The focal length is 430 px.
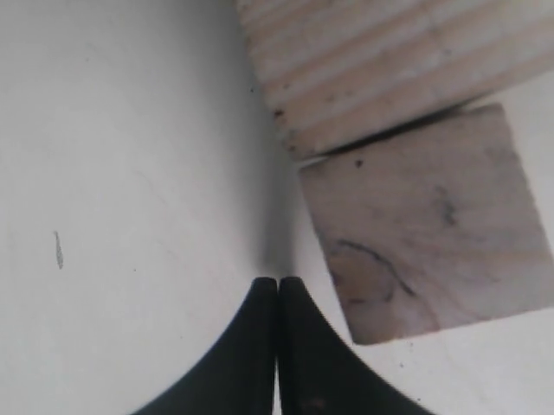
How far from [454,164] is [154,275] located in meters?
0.11

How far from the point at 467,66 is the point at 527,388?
0.10 metres

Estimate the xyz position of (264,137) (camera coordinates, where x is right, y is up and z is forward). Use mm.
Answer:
(-3, 16, 128)

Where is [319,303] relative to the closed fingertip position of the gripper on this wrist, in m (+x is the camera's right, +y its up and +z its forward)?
(0.014, -0.003, 0.010)

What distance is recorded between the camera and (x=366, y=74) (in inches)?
2.76

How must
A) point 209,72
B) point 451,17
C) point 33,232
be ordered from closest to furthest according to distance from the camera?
point 451,17, point 209,72, point 33,232

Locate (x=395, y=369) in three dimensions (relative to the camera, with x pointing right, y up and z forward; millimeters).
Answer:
(35, -53, 126)

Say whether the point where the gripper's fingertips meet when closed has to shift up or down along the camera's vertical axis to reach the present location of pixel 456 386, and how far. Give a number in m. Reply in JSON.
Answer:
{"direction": "down", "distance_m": 0.023}

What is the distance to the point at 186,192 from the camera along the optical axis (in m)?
0.14

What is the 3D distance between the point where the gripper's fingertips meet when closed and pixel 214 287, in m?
0.03

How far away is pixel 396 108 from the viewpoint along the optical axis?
7.0 cm

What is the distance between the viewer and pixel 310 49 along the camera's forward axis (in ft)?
0.24

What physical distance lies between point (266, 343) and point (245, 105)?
0.07m

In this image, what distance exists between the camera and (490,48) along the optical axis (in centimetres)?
6.5

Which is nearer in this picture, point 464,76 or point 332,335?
point 464,76

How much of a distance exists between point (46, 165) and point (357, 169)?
0.12 metres

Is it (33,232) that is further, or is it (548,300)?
(33,232)

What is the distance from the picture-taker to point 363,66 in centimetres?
7.0

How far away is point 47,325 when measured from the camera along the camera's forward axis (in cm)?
16.2

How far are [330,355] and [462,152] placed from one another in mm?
43

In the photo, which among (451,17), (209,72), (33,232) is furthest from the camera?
(33,232)

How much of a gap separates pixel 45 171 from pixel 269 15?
0.11m

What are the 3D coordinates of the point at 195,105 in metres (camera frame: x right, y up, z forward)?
(-0.025, 0.026, 0.133)

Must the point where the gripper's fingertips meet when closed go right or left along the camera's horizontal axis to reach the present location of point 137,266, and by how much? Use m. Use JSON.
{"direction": "left", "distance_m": 0.047}

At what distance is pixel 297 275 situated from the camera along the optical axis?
0.430 feet

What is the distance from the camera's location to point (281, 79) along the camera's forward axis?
75 mm

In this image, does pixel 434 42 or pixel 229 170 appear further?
pixel 229 170
